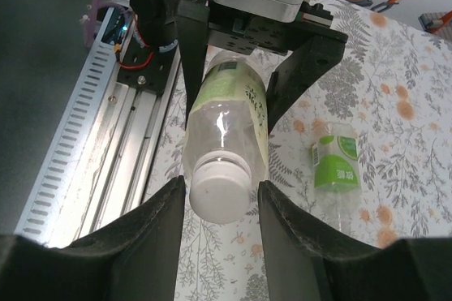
**Spin the picture half a turn in its own plane. Which side of the green label at x=335, y=165 is the slotted metal rail at x=85, y=131 on then, left or right?**
Right.

**Counting items across the picture from one side, which side, right or left, should you count from for the green label at x=335, y=165 to be counted before the slotted metal rail at x=85, y=131?**
Right.

